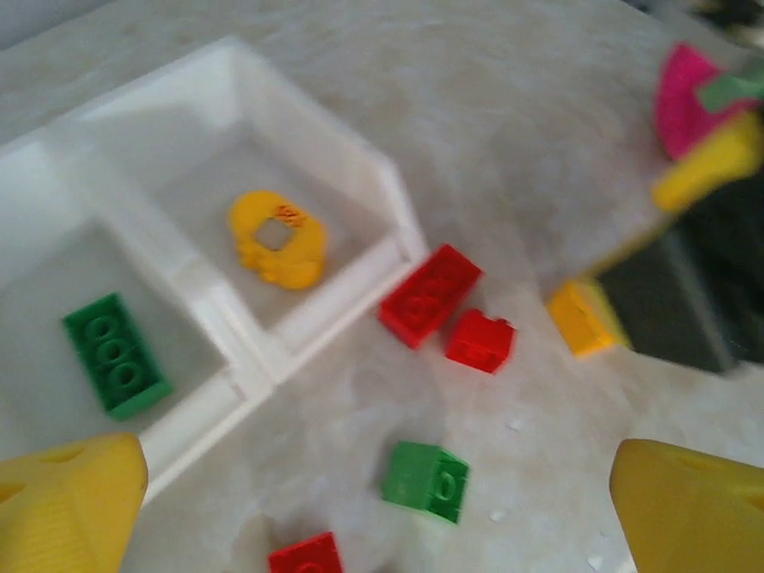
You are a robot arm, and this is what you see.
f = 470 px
**Question:** If horizontal pixel positions are counted from the image's left edge, is the green lego at (128, 381)'s value smaller or larger than the gripper's? Format: JSON
**Answer:** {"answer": "smaller"}

**Question:** Would nudging the camera rightward bring the green lego at (128, 381) closer to the middle of the view? Format: JSON
**Answer:** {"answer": "no"}

